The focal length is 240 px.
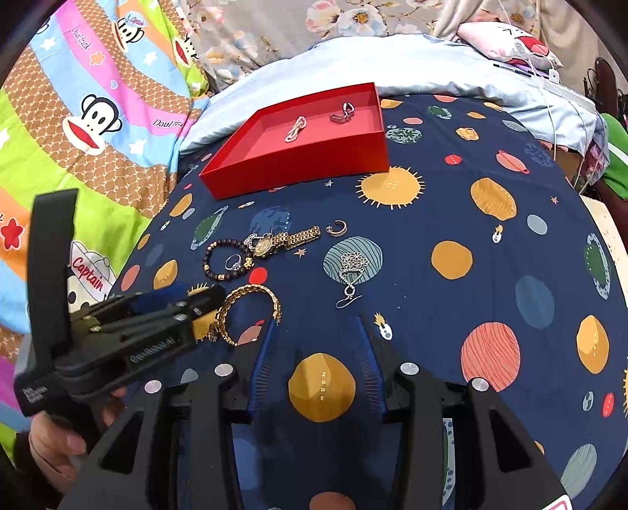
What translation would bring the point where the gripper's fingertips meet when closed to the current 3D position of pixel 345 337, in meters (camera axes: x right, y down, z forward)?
(0.020, 0.014, 0.033)

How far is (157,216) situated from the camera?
15.38 inches

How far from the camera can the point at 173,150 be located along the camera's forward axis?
1.688 ft

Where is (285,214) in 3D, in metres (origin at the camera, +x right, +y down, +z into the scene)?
(-0.032, -0.052, 0.252)

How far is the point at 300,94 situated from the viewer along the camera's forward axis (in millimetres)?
438

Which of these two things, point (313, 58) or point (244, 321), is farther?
point (313, 58)

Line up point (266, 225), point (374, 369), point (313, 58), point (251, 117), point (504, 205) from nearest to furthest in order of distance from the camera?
point (374, 369) → point (504, 205) → point (266, 225) → point (251, 117) → point (313, 58)

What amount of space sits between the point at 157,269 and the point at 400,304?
0.30m

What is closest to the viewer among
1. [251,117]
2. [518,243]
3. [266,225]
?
[518,243]

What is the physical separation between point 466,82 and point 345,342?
0.53 meters

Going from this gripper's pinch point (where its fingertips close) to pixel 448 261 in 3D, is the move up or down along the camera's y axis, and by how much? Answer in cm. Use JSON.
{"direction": "up", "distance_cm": 3.9}

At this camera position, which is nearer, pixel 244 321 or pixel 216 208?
pixel 244 321

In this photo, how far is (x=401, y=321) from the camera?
0.16 meters

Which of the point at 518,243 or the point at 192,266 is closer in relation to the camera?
the point at 518,243

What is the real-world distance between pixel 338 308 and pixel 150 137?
716 mm

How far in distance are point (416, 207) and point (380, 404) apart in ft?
0.61

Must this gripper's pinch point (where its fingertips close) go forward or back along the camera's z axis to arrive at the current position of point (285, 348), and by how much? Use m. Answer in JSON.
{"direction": "forward", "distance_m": 0.042}

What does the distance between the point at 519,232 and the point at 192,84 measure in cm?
121.2

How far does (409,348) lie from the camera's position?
0.470 feet

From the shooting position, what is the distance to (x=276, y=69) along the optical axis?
81.0 cm

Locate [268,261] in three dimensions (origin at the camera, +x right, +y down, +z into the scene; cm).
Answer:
(-4.4, -0.3, 22.8)

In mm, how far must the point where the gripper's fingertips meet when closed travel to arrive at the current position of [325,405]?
55

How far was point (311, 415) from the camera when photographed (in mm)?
137

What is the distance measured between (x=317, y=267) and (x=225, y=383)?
0.14m

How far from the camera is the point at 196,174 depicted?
0.44 meters

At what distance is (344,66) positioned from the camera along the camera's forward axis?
0.55m

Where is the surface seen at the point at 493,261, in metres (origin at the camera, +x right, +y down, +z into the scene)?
(0.139, -0.002, 0.154)
